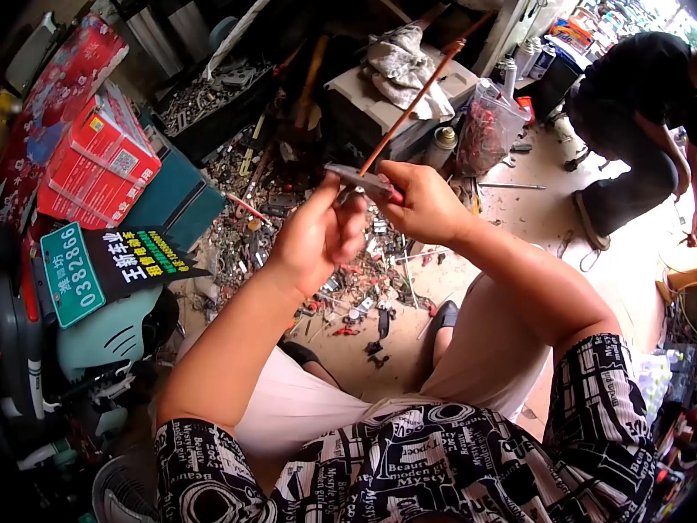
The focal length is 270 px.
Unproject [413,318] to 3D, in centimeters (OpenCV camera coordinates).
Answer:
(17.3, 15.3, 68.8)

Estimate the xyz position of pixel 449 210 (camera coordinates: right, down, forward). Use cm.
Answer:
(10.8, -5.4, 27.0)

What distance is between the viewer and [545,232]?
0.729 meters

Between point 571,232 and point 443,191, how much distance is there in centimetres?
82.7

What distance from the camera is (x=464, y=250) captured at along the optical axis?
27.4 centimetres

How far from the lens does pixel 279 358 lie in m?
0.392

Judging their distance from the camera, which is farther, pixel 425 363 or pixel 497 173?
pixel 497 173

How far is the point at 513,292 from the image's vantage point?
0.261 m

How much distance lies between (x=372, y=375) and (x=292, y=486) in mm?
509

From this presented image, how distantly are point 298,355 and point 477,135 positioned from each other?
2.368ft

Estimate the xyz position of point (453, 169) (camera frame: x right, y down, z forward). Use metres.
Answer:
(0.311, -0.271, 0.724)

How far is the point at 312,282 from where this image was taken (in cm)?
26.4

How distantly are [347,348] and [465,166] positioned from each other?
607 mm

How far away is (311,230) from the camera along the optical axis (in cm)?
23.7

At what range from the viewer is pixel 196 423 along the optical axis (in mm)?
203

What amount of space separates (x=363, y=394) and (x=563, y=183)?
99.9cm

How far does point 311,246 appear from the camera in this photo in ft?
0.784

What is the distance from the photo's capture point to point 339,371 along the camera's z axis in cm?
67.6

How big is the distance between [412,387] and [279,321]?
559 millimetres
